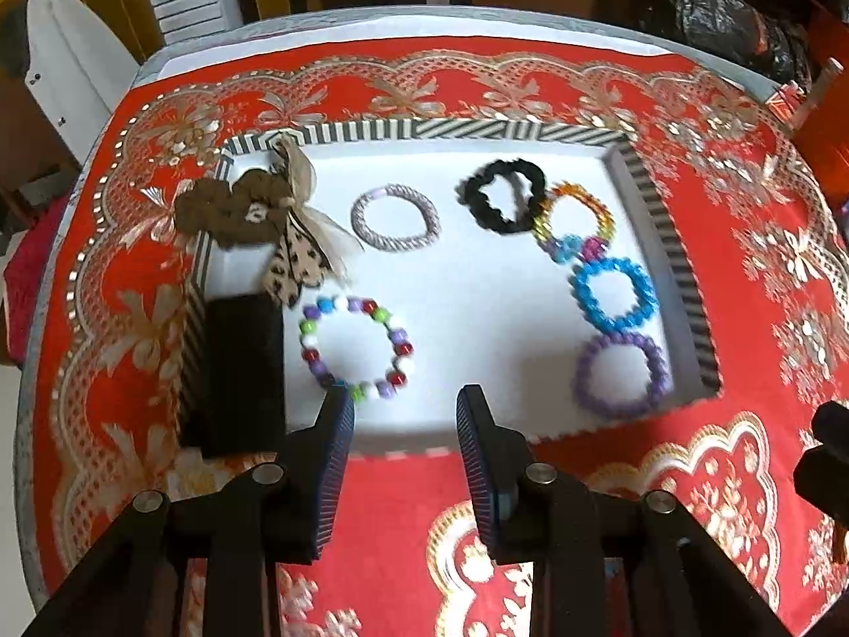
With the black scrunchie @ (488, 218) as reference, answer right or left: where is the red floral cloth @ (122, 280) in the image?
left
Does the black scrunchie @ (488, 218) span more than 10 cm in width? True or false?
false
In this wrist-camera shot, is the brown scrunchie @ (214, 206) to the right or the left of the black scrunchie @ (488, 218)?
left
